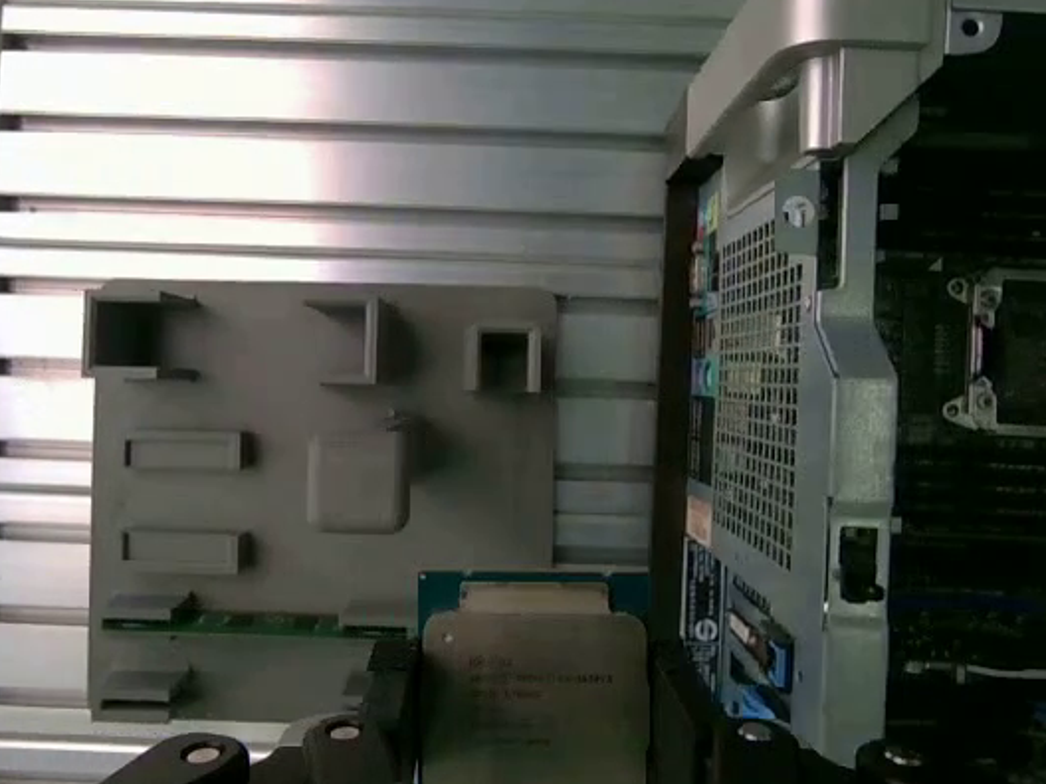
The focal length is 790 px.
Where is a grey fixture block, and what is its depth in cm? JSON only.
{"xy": [321, 474], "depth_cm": 23.0}
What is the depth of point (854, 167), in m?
0.221
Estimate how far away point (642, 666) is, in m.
0.148
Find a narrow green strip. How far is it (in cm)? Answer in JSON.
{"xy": [250, 620], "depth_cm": 36.0}
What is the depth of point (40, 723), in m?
0.375
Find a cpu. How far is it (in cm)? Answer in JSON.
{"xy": [529, 672], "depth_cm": 14.8}
